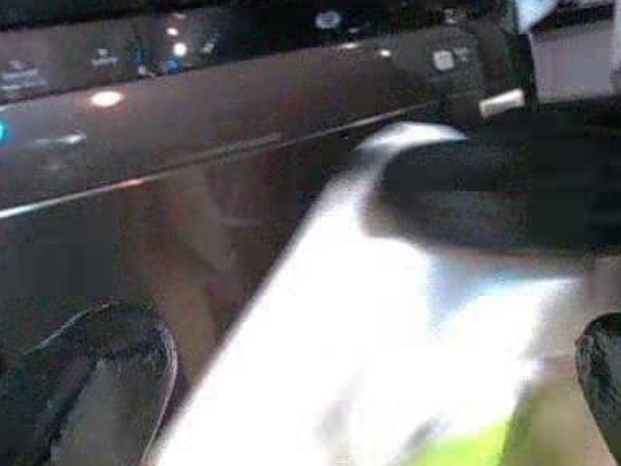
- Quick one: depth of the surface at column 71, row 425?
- 6.8 cm.
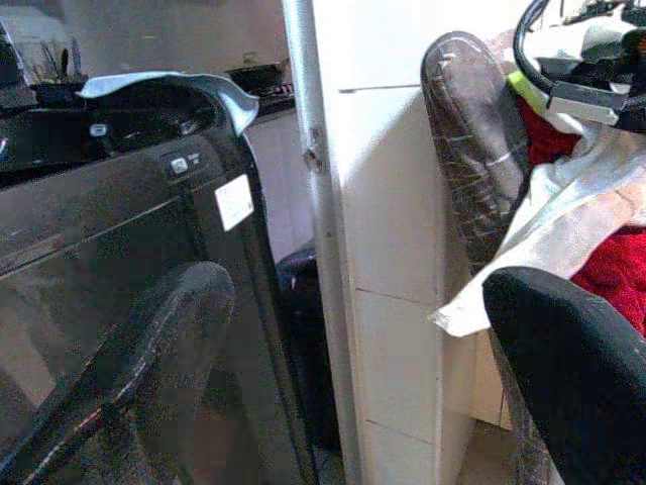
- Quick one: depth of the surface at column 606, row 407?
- 6.3 cm.
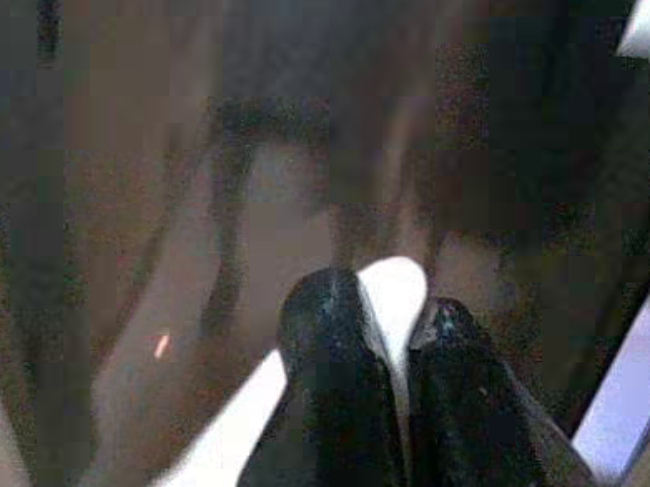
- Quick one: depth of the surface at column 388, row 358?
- 8.0 cm.
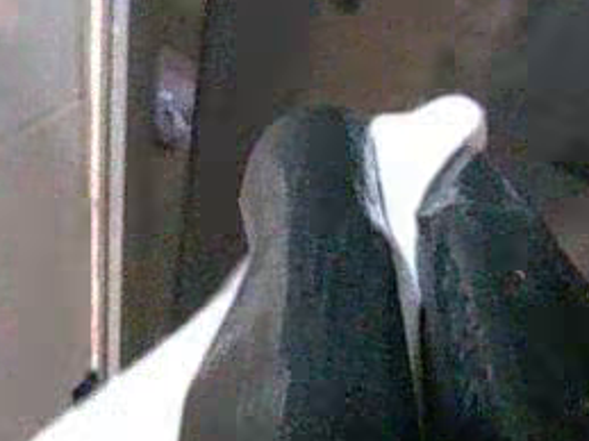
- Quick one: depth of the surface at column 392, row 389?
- 6.3 cm.
